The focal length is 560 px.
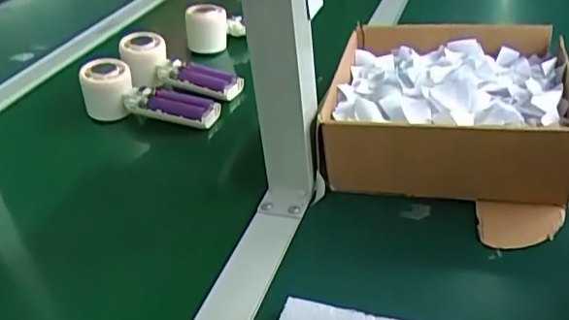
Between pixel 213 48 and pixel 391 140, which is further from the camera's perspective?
pixel 213 48

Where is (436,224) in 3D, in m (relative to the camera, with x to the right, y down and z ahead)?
(0.122, 0.052, 0.451)

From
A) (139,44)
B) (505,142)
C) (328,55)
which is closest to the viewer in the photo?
(505,142)

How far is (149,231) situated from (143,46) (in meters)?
0.231

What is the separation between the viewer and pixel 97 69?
0.641 m

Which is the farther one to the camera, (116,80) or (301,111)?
(116,80)

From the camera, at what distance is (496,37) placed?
0.610 metres

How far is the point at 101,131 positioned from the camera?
0.650 metres

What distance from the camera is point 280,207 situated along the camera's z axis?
1.570 feet

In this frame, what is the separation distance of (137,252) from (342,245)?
296 millimetres

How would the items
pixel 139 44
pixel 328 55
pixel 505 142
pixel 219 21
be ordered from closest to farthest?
pixel 505 142 → pixel 328 55 → pixel 139 44 → pixel 219 21

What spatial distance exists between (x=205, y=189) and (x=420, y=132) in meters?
0.244

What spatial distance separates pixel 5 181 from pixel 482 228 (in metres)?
0.558

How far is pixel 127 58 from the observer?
697mm

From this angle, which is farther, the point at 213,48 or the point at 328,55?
the point at 213,48

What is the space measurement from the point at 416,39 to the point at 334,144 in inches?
9.06

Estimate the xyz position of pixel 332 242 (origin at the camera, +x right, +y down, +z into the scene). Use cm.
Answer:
(3.9, 6.7, 45.5)

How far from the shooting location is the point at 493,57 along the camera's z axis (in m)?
0.571

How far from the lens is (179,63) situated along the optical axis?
69.2 cm

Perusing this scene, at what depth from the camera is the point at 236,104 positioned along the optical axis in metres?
0.687

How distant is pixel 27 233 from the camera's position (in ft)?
2.296

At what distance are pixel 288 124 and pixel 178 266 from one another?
256mm

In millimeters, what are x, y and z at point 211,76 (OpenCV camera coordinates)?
(-88, -101, 672)
